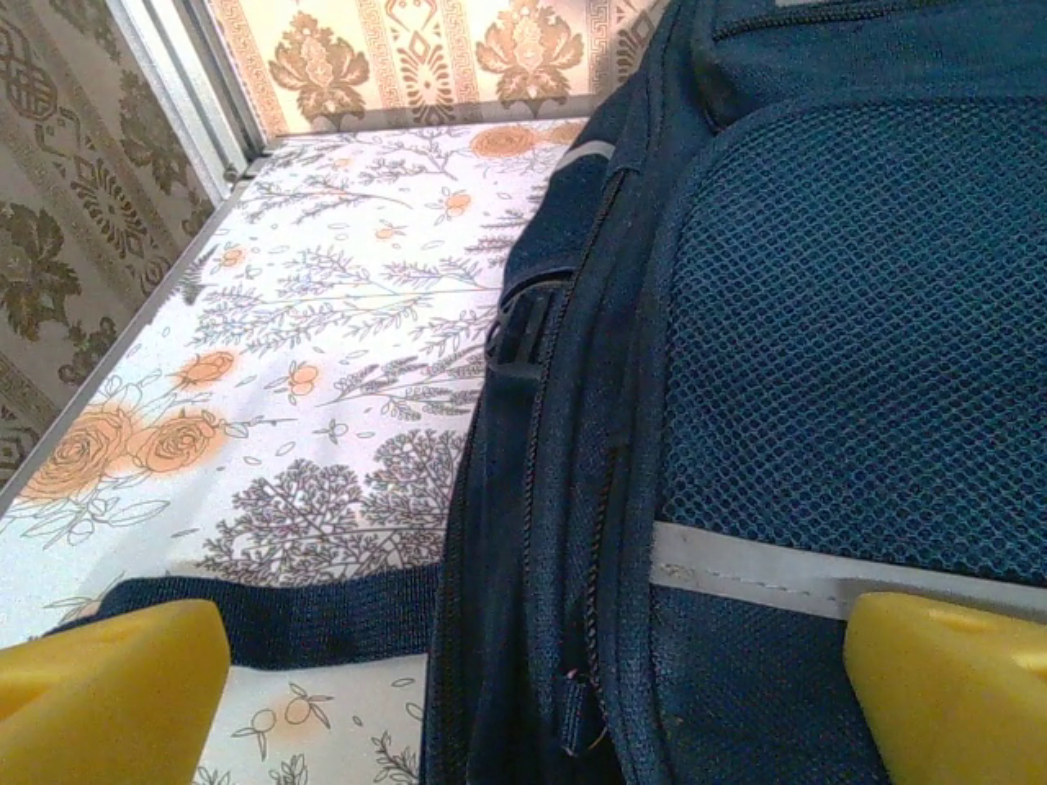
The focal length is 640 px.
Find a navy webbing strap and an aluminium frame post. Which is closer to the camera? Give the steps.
Navy webbing strap: pixel (280, 614), depth ≈ 18.2 cm
Aluminium frame post: pixel (206, 74), depth ≈ 40.1 cm
Compare the depths: 18.2 < 40.1
Answer: navy webbing strap
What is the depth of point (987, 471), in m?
0.086
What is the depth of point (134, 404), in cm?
25.6
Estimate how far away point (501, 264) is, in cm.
29.2
